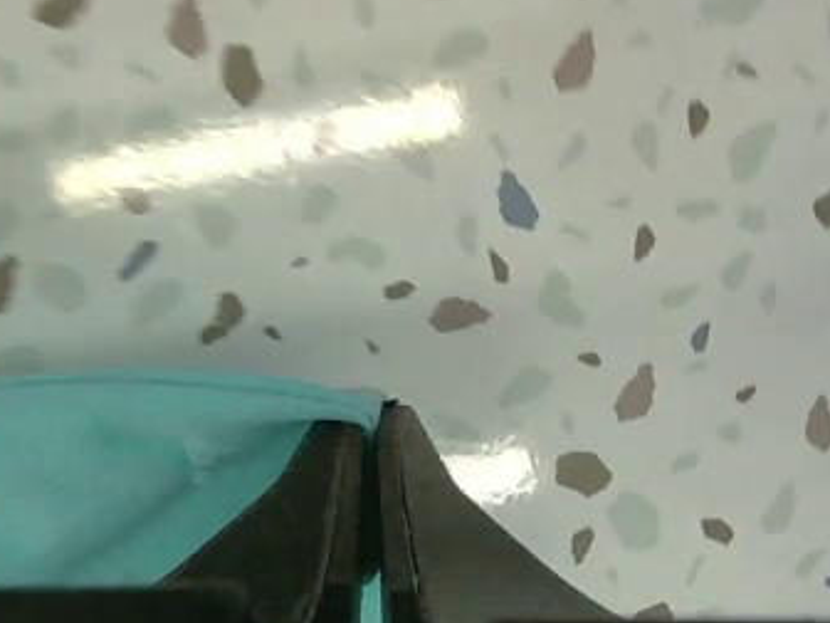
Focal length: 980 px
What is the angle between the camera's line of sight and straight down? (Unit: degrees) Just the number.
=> 12
